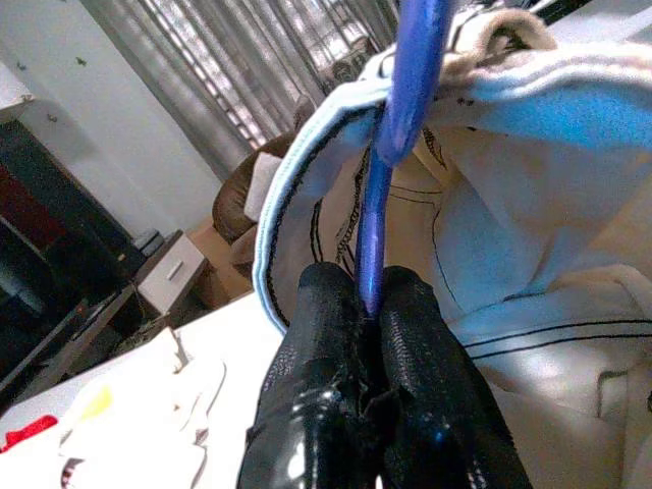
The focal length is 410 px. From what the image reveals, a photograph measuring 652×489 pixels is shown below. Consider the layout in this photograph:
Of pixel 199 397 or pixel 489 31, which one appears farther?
pixel 199 397

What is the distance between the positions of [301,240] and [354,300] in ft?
0.074

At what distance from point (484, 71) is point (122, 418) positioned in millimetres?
685

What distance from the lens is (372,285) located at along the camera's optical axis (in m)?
0.082

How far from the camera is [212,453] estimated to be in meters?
0.473

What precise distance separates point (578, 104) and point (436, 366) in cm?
4.6

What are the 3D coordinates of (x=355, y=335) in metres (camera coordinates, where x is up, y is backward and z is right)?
(-0.016, -0.069, 0.005)

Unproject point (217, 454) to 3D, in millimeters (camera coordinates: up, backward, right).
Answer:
(-246, -466, -126)

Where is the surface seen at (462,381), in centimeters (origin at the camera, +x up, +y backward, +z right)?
(-2.1, -6.2, 2.0)

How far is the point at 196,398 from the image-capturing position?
1.856 feet

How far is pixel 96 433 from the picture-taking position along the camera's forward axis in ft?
1.868

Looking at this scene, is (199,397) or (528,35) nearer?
(528,35)

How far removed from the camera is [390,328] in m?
0.072

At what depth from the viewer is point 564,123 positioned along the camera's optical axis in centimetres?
6.7

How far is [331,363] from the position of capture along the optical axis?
0.204 feet

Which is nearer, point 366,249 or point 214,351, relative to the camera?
point 366,249

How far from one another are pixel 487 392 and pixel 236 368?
568 millimetres

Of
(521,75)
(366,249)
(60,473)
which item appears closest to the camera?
(521,75)

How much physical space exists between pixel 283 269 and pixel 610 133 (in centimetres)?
6.7

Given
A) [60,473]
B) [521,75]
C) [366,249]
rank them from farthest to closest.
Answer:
[60,473], [366,249], [521,75]

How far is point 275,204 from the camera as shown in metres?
0.081

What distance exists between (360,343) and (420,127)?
3.6 centimetres

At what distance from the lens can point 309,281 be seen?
0.285 feet
